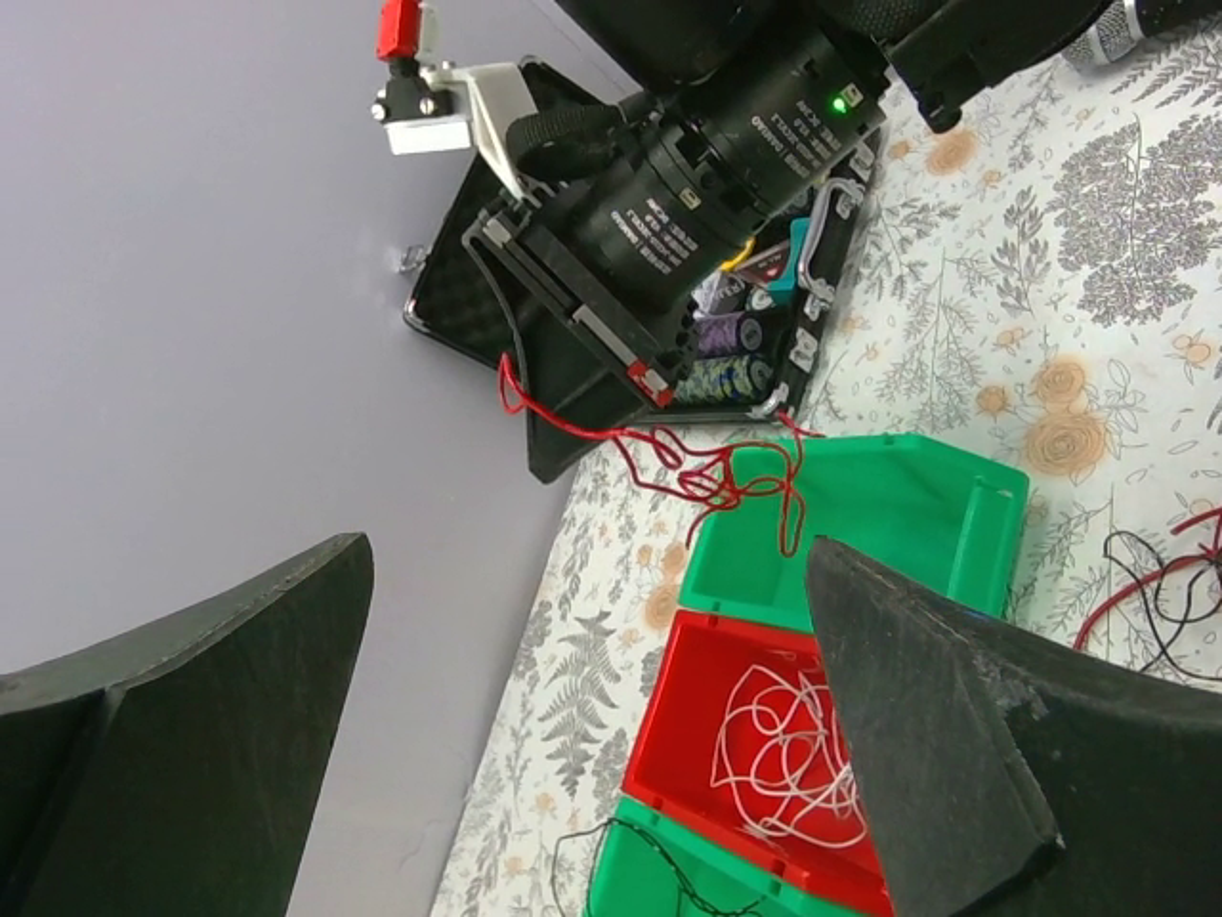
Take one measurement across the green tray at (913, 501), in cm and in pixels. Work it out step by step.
Actual size ~ 18.9 cm
Edge pixels: (700, 540), (1022, 525)
Apparent size = sqrt((1022 - 700)**2 + (540 - 525)**2) = 322 px
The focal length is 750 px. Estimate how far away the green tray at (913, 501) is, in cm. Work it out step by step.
Depth = focal length * actual size / apparent size = 750 * 18.9 / 322 = 44.0 cm
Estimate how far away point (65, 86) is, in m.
0.53
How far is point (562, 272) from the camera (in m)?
0.27
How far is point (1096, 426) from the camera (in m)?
0.42
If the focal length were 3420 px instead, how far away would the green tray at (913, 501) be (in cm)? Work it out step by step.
Depth = focal length * actual size / apparent size = 3420 * 18.9 / 322 = 200.7 cm
